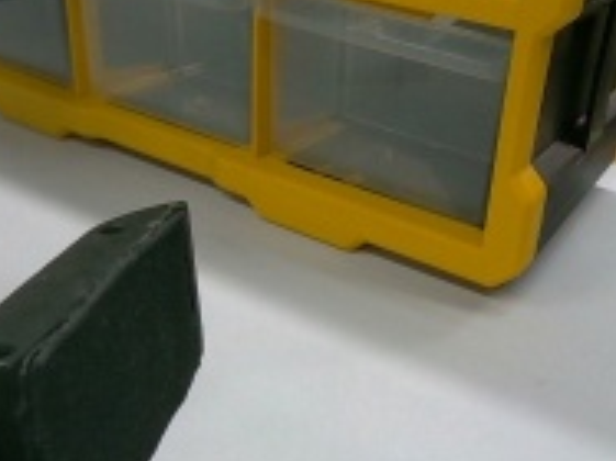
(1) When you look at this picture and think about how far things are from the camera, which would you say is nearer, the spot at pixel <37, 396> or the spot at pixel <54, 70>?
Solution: the spot at pixel <37, 396>
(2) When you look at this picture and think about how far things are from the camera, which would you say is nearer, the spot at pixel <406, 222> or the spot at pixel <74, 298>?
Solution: the spot at pixel <74, 298>
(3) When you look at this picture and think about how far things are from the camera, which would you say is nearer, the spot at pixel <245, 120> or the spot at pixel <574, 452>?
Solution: the spot at pixel <574, 452>
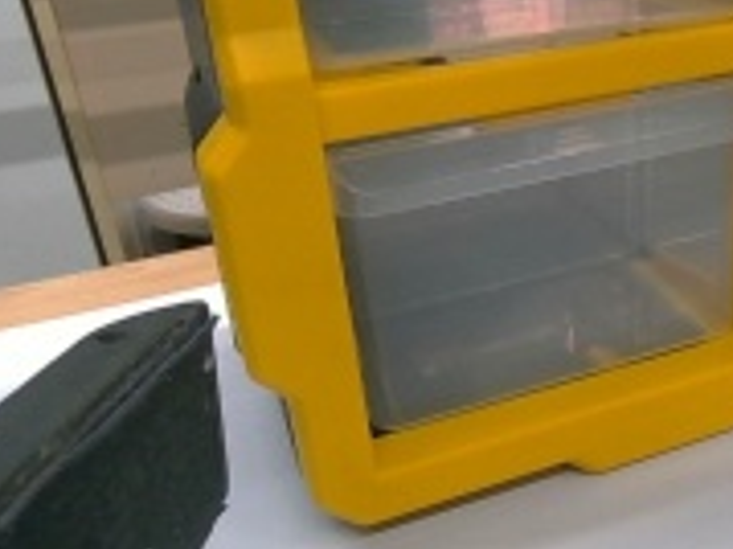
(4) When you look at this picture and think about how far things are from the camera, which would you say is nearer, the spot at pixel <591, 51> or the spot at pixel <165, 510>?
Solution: the spot at pixel <165, 510>
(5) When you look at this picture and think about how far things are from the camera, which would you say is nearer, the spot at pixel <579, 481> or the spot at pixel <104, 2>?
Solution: the spot at pixel <579, 481>
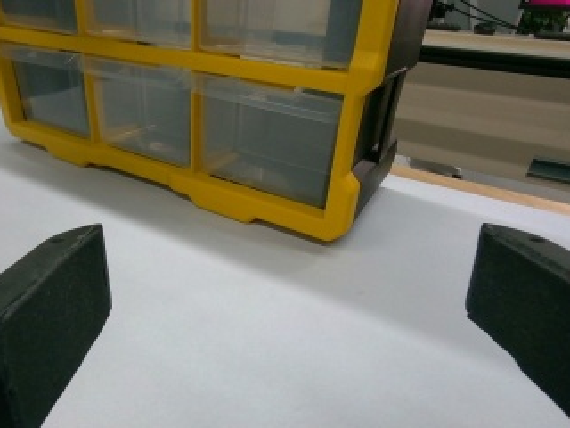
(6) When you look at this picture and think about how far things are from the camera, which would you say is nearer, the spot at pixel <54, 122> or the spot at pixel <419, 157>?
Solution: the spot at pixel <54, 122>
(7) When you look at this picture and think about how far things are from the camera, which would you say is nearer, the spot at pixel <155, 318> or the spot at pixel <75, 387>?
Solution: the spot at pixel <75, 387>
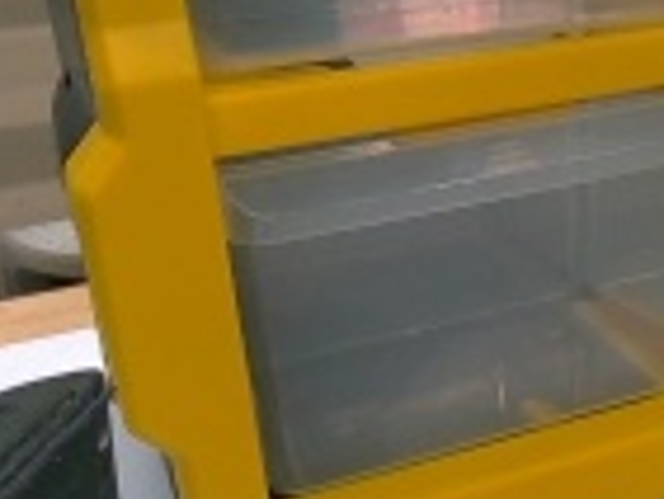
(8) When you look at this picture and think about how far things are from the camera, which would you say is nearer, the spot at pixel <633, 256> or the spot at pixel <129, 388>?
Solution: the spot at pixel <129, 388>
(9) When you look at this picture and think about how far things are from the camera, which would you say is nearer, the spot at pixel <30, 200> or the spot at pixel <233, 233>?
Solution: the spot at pixel <233, 233>
